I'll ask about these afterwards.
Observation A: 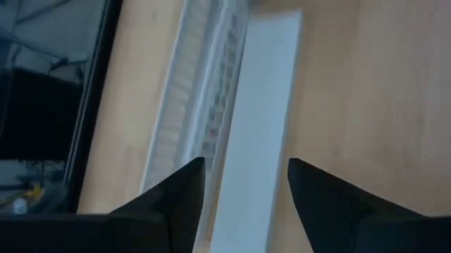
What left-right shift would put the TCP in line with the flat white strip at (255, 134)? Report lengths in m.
right: 0.014 meters
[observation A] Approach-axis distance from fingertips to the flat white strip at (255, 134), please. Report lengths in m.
0.089 meters
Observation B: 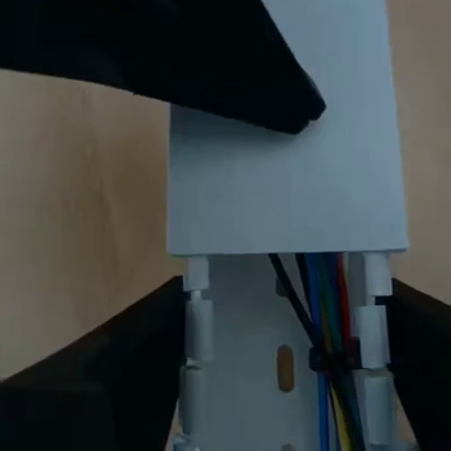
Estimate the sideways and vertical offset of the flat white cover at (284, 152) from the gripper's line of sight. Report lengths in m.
left: 0.003 meters, up: 0.039 meters
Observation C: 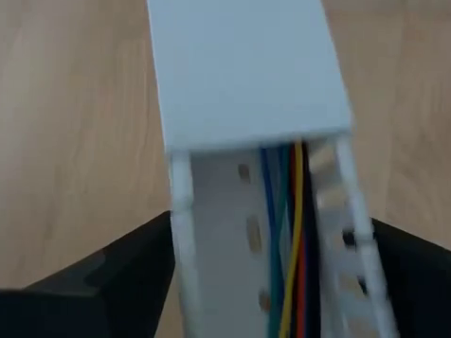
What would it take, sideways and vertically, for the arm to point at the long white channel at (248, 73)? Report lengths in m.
left: 0.007 meters, up: 0.052 meters
